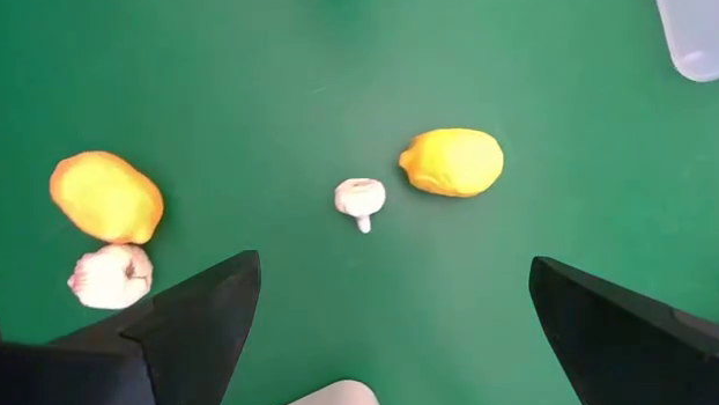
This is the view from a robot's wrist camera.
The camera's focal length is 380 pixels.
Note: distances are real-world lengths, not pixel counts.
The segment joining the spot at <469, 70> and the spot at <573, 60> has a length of 3 inches.
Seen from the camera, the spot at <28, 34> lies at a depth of 11 inches.
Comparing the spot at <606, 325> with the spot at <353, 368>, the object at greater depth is the spot at <353, 368>.
